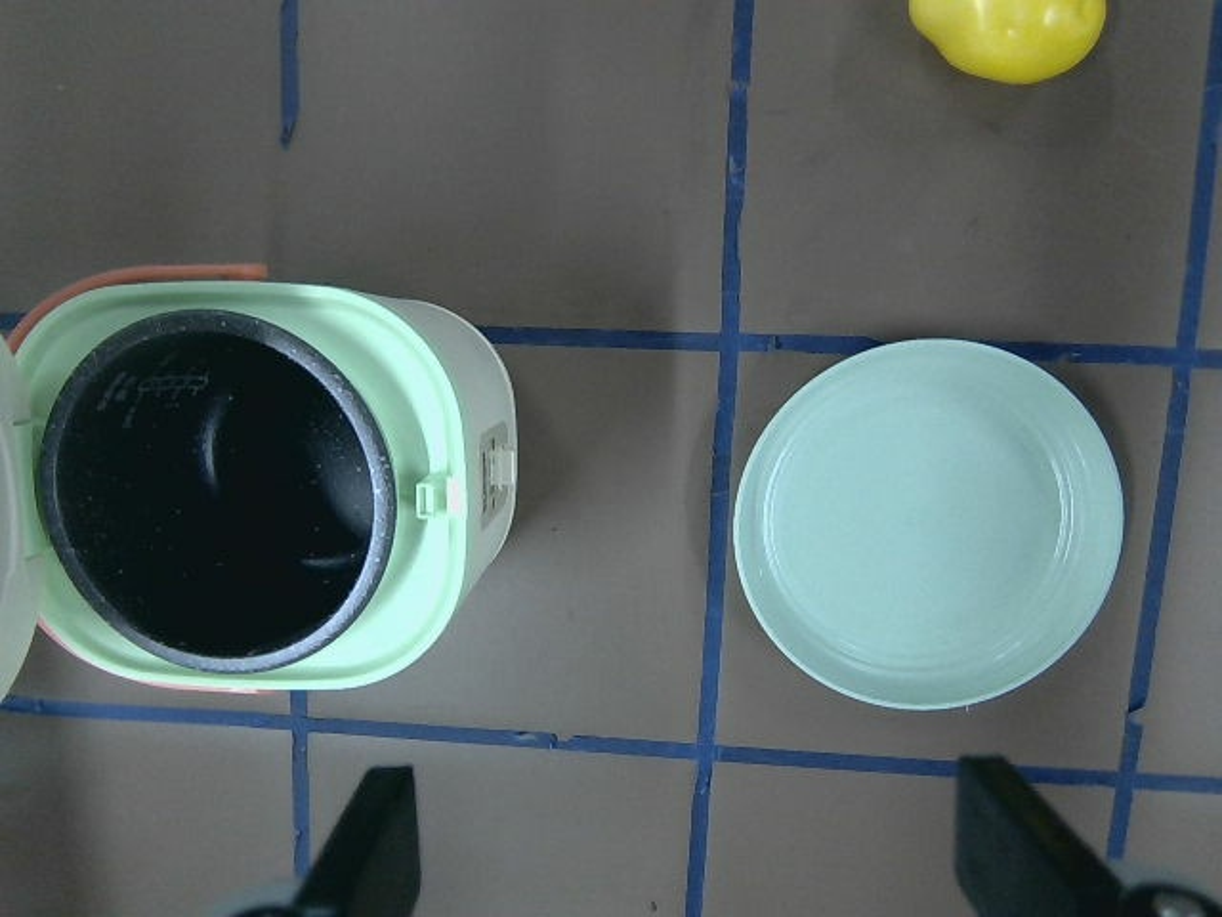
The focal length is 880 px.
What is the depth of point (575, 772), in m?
0.527
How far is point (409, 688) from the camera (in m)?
0.527
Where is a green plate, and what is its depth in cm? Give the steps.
Location: (930, 507)
Edges: (734, 524), (1121, 524)
Size in pixels = 1121 - 734 = 387 px
True size ≈ 20.2 cm
Depth = focal length · true size / size in pixels = 880 · 20.2 / 387 = 45.9 cm
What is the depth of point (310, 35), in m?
0.476
